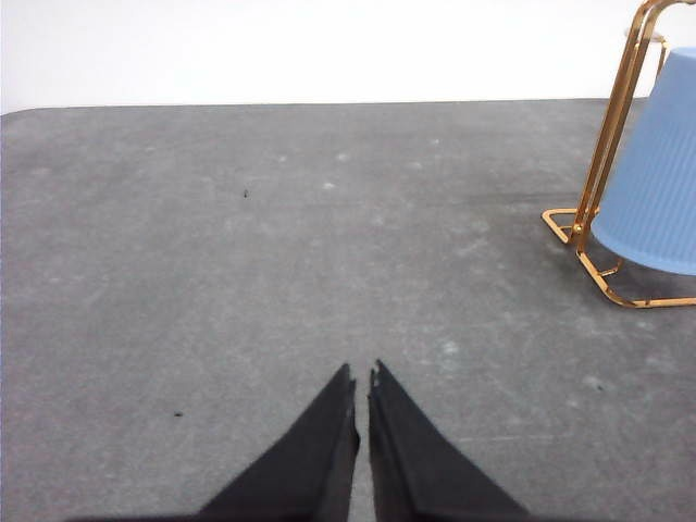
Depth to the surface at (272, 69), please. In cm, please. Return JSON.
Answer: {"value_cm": 65.9}
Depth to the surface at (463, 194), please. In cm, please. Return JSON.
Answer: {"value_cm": 46.0}
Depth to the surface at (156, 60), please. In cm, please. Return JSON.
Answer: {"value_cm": 64.3}
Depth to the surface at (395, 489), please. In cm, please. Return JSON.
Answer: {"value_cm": 8.1}
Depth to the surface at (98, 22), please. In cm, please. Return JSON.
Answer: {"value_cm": 61.4}
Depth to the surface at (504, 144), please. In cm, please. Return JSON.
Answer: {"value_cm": 56.8}
